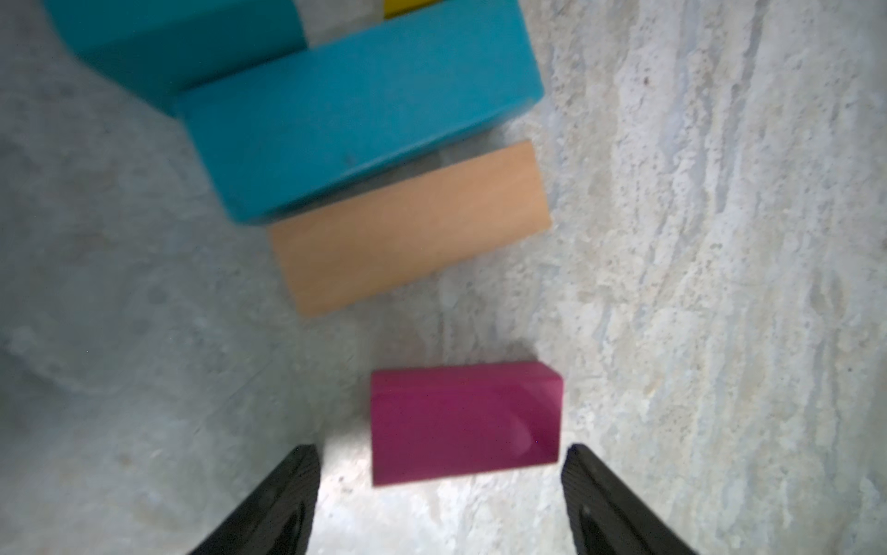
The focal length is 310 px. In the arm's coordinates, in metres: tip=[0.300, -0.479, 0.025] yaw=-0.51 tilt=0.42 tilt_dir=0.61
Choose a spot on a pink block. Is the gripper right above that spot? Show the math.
Pink block: at (457, 419)
Spot straight below the gripper: (437, 459)
Gap right in the picture ≈ 0.005 m
Gap up in the picture ≈ 0.013 m
Picture right, in the arm's axes = (cos(yaw), sin(yaw)) = (cos(-0.51), sin(-0.51)) = (0.873, -0.488)
Picture up, in the arm's axes = (-sin(yaw), cos(yaw)) = (0.488, 0.873)
Move = gap right · picture right + gap up · picture up = 0.005 · (0.873, -0.488) + 0.013 · (0.488, 0.873) = (0.011, 0.009) m
New position = tip + move = (0.300, -0.479) + (0.011, 0.009) = (0.311, -0.470) m
Distance to move = √(0.011² + 0.009²) = 0.014 m
Lined up (within 0.02 m)? 0.014 < 0.02, so yes
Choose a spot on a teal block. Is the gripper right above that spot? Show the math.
Teal block: at (457, 77)
Spot straight below the gripper: (437, 459)
Gap right in the picture ≈ 0.004 m
Gap up in the picture ≈ 0.101 m
Picture right, in the arm's axes = (cos(yaw), sin(yaw)) = (cos(-0.51), sin(-0.51)) = (0.873, -0.488)
Picture up, in the arm's axes = (-sin(yaw), cos(yaw)) = (0.488, 0.873)
Move = gap right · picture right + gap up · picture up = 0.004 · (0.873, -0.488) + 0.101 · (0.488, 0.873) = (0.053, 0.086) m
New position = tip + move = (0.300, -0.479) + (0.053, 0.086) = (0.353, -0.393) m
Distance to move = √(0.053² + 0.086²) = 0.101 m
Lined up (within 0.02 m)? 0.101 ≥ 0.02, so no
